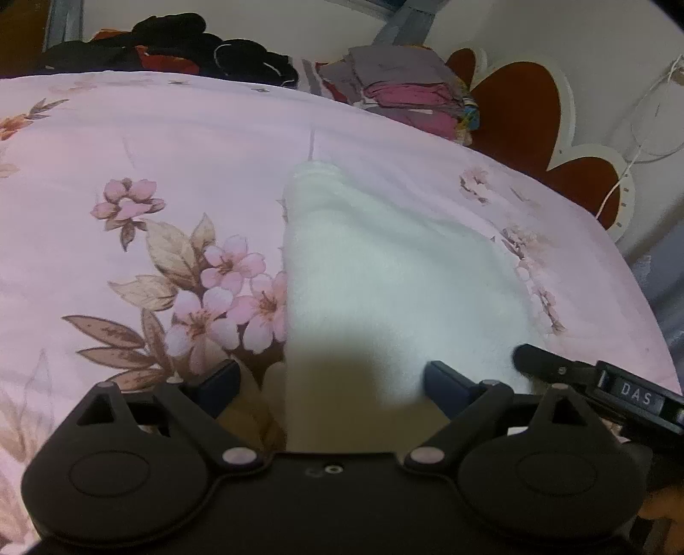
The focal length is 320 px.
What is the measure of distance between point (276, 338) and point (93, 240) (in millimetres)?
127

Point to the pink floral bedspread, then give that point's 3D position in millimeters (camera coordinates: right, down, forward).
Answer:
(150, 171), at (-135, -88, 194)

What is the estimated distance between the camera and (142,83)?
0.856 ft

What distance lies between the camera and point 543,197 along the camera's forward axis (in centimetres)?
52.9

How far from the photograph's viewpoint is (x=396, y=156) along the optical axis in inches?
13.53

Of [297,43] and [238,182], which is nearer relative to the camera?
[238,182]

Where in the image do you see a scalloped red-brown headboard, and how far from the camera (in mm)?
[522,115], 1026 mm

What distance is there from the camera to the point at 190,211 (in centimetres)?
19.0

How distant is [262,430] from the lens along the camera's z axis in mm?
136

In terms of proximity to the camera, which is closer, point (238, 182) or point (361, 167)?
point (238, 182)

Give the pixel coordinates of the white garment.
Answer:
(385, 290)

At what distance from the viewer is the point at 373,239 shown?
0.184 m

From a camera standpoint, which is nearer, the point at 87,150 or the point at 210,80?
the point at 87,150

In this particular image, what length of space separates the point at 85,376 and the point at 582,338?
0.470m

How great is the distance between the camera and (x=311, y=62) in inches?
53.74

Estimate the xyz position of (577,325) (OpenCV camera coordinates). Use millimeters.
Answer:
(307, 43, 315)

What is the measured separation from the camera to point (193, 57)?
77.2cm

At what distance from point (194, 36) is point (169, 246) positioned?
1.207m

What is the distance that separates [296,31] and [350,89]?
1.943 ft

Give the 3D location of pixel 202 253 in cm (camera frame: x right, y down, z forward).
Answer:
(-7.8, -2.2, 17.6)
